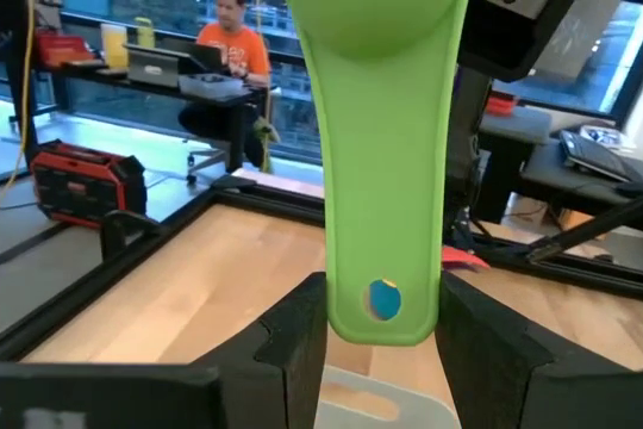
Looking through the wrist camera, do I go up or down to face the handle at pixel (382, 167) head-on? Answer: up
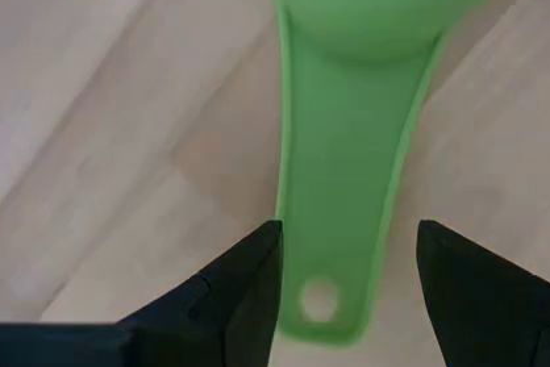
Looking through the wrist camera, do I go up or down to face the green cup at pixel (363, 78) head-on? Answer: up
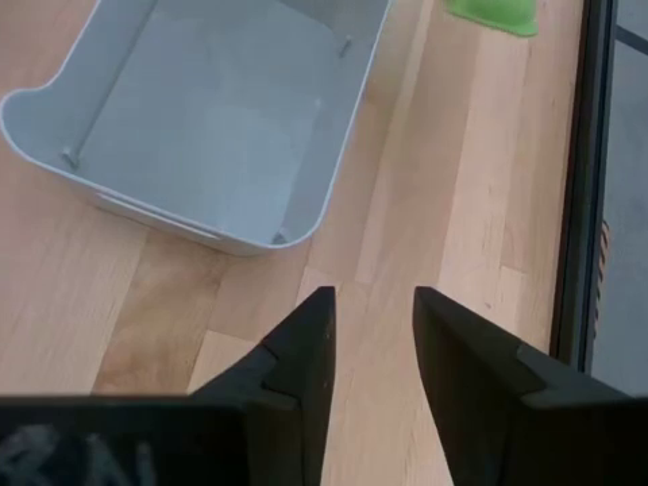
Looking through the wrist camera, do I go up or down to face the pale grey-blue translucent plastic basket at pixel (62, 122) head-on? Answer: up
